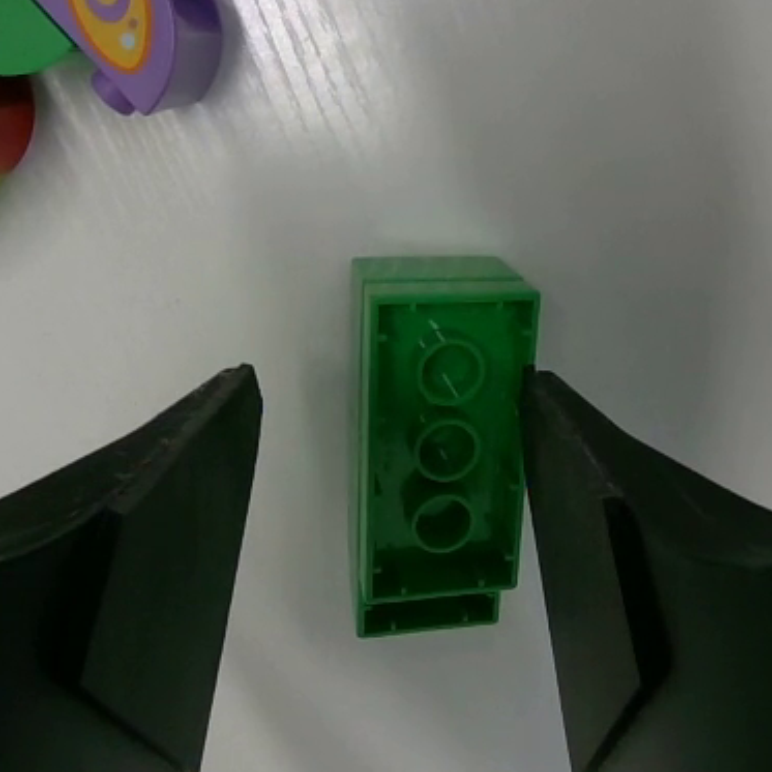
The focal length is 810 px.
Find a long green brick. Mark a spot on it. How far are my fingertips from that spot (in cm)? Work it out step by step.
Where the fingertips would meet: at (387, 392), depth: about 14.9 cm
Long green brick: at (446, 350), depth: about 14.9 cm
Forward = object depth - fingertip depth = 14.9 - 14.9 = 0.0 cm
Right of the fingertips: about 1.1 cm
Down from the fingertips: about -0.8 cm
Total distance = sqrt(forward^2 + right^2 + down^2) = sqrt(0.0^2 + 1.1^2 + (-0.8)^2) = 1.4 cm
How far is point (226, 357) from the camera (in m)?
0.183
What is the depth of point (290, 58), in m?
0.166
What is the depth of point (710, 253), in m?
0.176
